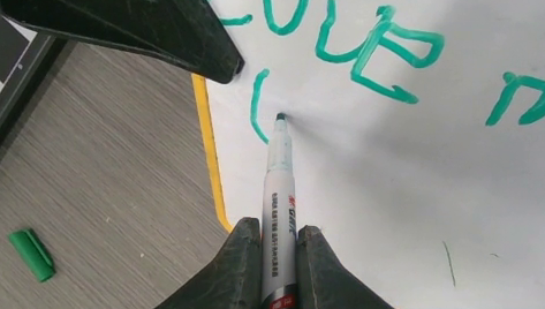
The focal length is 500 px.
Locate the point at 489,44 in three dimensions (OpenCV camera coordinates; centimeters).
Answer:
(5.5, -2.8, 12.5)

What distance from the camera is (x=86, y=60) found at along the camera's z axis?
345mm

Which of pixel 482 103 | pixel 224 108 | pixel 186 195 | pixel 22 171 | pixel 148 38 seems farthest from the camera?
pixel 22 171

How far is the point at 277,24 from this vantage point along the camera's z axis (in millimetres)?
155

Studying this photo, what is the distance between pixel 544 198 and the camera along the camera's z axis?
0.509 ft

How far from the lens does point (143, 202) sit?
335mm

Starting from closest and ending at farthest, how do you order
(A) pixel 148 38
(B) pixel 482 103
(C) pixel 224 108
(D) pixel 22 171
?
1. (B) pixel 482 103
2. (A) pixel 148 38
3. (C) pixel 224 108
4. (D) pixel 22 171

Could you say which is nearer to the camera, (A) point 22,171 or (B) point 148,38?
(B) point 148,38

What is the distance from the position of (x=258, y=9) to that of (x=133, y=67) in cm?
20.1

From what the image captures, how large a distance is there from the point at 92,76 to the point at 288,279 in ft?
0.89

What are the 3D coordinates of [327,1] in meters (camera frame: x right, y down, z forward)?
(0.015, -0.042, 0.140)

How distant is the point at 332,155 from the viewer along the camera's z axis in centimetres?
19.0

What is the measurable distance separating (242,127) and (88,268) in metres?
0.21

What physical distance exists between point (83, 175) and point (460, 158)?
0.883 feet

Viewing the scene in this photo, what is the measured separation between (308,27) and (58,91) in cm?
25.8

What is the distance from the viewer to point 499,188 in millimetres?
161

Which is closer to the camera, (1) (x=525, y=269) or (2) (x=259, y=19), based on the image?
(2) (x=259, y=19)

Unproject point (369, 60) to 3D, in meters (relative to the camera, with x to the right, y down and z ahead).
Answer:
(0.029, -0.028, 0.148)

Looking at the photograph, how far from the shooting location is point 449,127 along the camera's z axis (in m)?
0.15

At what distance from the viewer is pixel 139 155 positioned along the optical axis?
0.34 m

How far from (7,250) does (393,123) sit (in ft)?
1.06

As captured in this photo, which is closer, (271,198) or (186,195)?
(271,198)

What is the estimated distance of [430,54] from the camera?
0.446 feet
